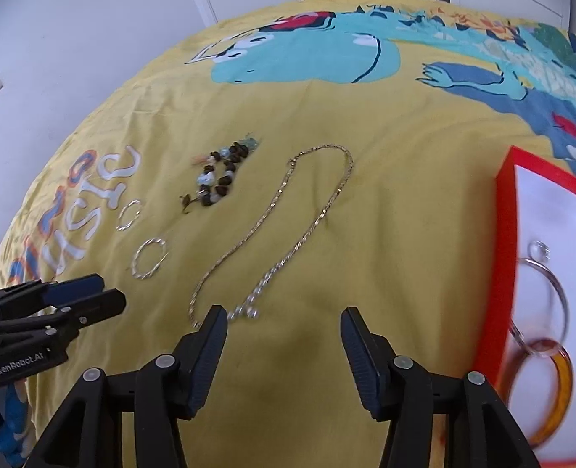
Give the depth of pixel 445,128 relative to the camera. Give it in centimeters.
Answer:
19.5 cm
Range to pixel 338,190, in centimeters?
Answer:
18.7 cm
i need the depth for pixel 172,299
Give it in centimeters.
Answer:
17.4 cm
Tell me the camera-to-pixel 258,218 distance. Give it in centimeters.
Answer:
19.2 cm
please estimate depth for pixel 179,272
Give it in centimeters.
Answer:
18.4 cm
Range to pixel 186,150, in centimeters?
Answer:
26.4 cm
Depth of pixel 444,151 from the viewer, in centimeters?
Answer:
18.3 cm
